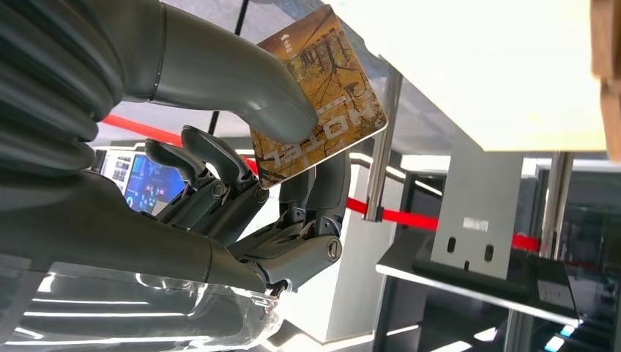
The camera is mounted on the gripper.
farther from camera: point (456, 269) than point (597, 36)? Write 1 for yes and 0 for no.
1
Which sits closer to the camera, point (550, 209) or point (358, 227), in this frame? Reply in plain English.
Point (550, 209), by the look of it.
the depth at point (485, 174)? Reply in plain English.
Maybe 95.1 cm.
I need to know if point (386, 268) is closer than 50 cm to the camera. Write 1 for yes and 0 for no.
0
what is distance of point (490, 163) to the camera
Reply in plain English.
Looks like 95.8 cm.
